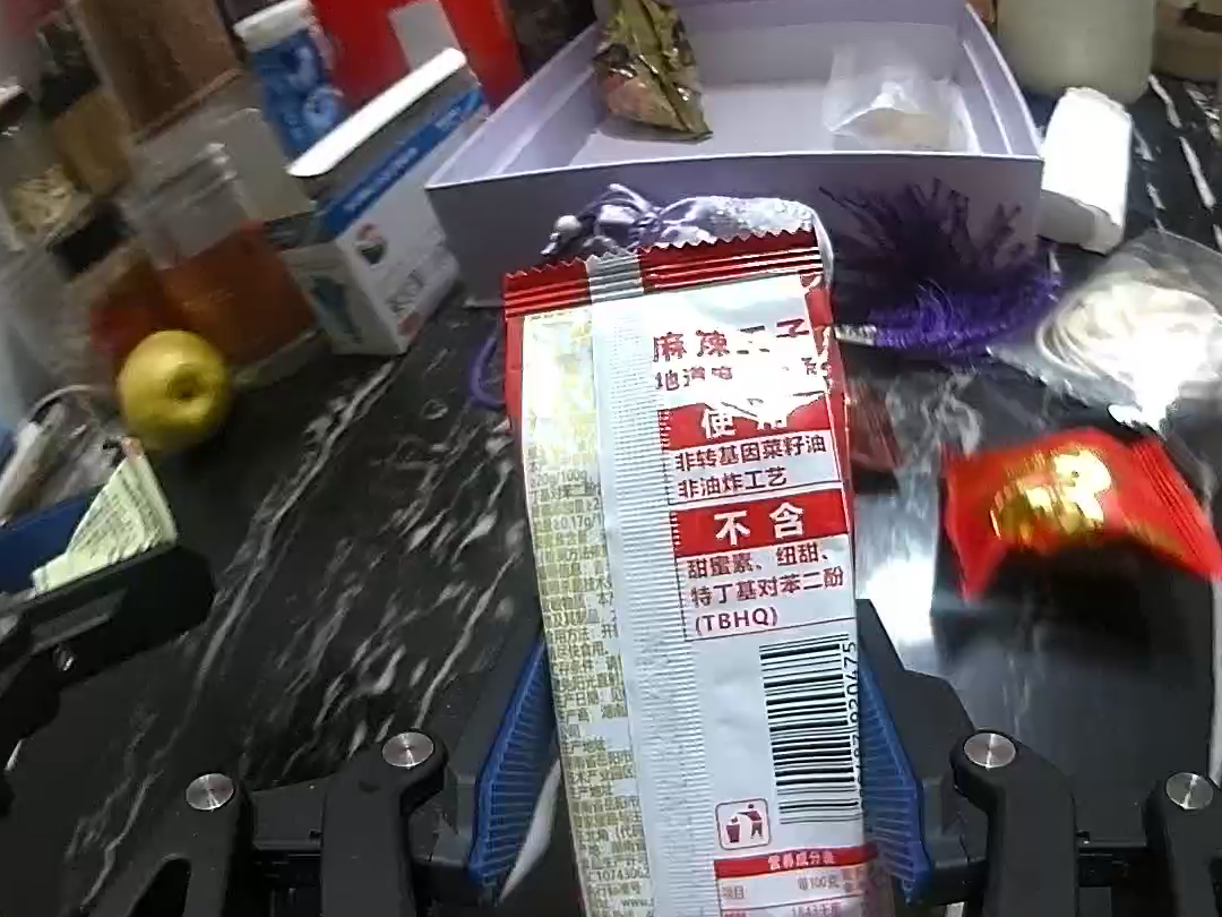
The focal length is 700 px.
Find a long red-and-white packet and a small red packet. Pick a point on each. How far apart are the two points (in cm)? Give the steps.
Long red-and-white packet: at (672, 385), depth ~ 11.1 cm
Small red packet: at (1082, 487), depth ~ 13.7 cm
Offset in the image plane ~ 9.1 cm
Depth offset = 13.7 - 11.1 = 2.6 cm
Distance = sqrt(offset in the image plane**2 + depth offset**2) = sqrt(9.1**2 + 2.6**2) = 9.5 cm
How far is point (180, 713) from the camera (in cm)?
16.7
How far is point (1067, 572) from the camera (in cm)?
15.7
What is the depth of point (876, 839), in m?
0.09
